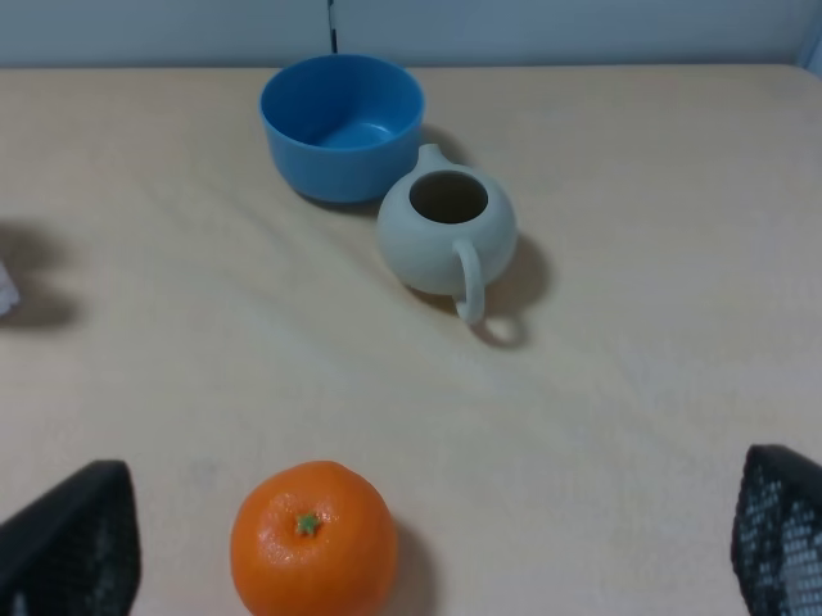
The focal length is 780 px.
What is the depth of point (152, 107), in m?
0.628
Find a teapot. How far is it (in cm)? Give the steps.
Location: (445, 230)
Edges: (388, 193), (505, 268)
Size in pixels = sqrt((505 - 388)**2 + (268 - 193)**2) = 139 px
Actual size ~ 8.6 cm
Depth = focal length * actual size / size in pixels = 780 * 8.6 / 139 = 48.3 cm
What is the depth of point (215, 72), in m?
0.661
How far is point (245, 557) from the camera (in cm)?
33.6
